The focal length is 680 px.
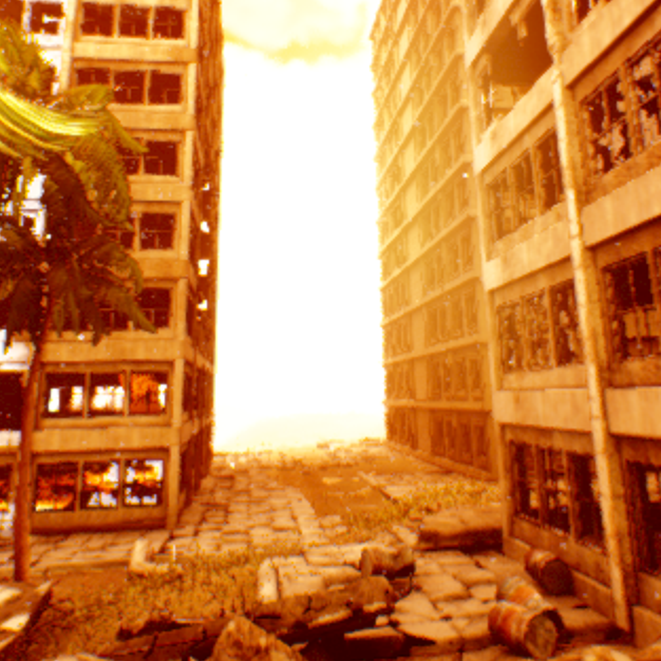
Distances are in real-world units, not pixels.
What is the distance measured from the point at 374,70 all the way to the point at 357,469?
37.5 metres

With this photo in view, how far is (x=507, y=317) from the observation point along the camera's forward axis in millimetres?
16323

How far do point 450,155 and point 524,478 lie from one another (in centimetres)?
2527

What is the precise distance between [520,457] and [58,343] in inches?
671

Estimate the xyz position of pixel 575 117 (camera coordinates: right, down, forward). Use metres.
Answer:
(4.46, -3.88, 11.57)

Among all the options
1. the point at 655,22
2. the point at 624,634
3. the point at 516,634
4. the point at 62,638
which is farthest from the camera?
the point at 62,638

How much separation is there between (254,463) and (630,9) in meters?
41.3

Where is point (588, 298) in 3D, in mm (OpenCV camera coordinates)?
(4347, -602, 11301)

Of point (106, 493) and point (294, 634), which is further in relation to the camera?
point (106, 493)

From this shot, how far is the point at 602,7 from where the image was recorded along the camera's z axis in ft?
33.9

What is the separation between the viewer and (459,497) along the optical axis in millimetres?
22705

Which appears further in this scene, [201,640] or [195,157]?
[195,157]

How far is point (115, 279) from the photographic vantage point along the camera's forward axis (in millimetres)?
16715

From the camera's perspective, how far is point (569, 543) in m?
13.1

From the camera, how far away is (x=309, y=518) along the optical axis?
26.1 meters

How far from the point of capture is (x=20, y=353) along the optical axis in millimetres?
25113

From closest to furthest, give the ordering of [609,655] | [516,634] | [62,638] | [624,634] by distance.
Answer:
[609,655]
[516,634]
[624,634]
[62,638]

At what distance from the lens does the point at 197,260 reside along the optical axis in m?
31.0

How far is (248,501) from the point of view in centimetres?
3075

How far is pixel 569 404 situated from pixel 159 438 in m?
16.7

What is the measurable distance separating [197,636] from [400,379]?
43638 millimetres

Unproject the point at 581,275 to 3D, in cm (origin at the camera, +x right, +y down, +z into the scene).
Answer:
(431, -100, 1141)

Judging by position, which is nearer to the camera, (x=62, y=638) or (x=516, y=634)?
(x=516, y=634)
